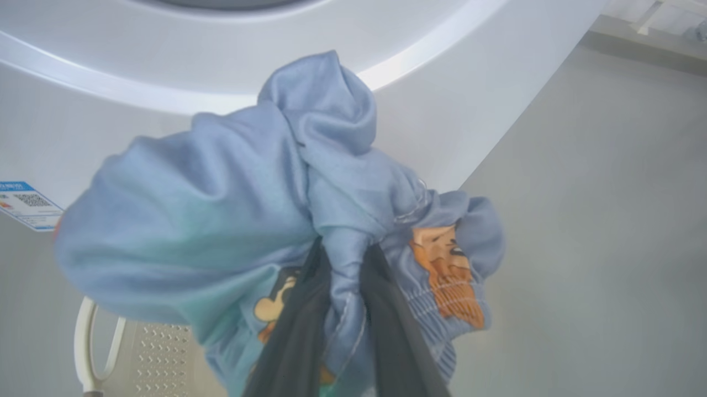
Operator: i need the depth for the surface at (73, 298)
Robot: That's 309 mm.
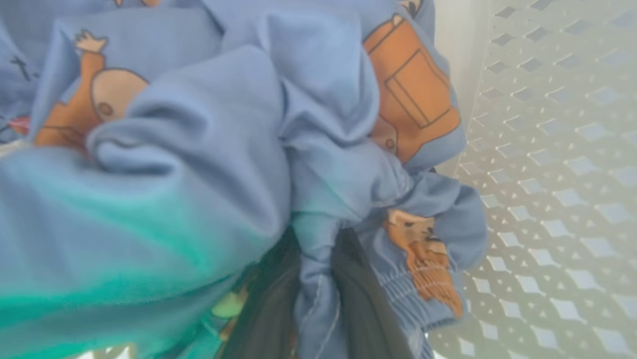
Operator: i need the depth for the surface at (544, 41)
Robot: That's 100 mm.
